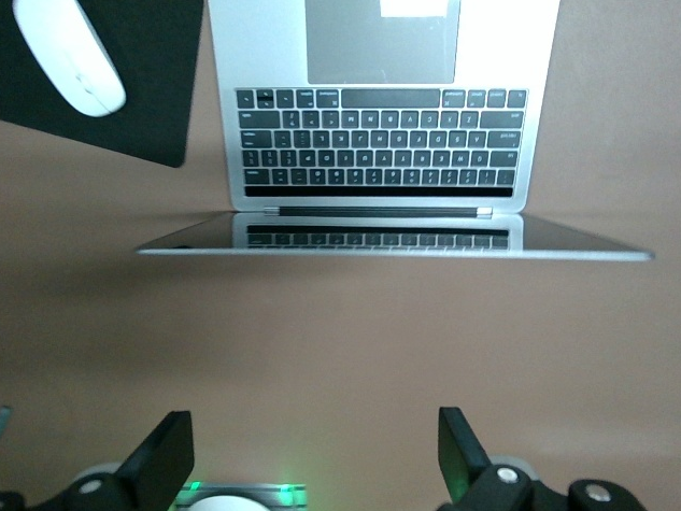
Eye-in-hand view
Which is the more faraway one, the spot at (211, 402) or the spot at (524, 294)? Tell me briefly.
The spot at (211, 402) lies farther out.
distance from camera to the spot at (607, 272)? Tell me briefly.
17.9 inches.
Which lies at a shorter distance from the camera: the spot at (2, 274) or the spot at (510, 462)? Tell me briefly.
The spot at (2, 274) is nearer.
